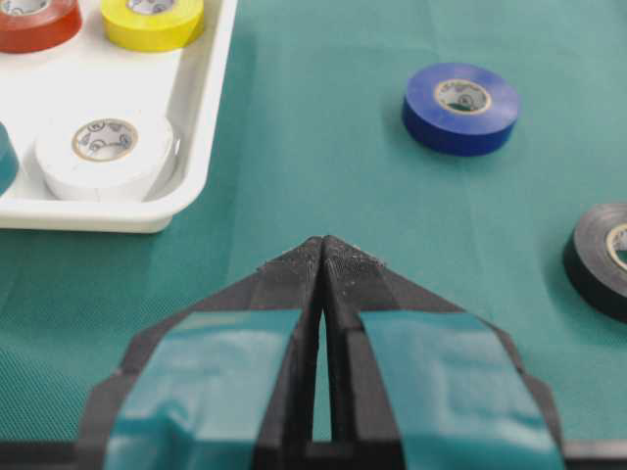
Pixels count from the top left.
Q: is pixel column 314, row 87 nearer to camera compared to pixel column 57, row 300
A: no
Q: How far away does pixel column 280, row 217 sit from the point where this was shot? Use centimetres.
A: 30.9
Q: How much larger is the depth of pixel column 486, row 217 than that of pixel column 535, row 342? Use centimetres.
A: 5.0
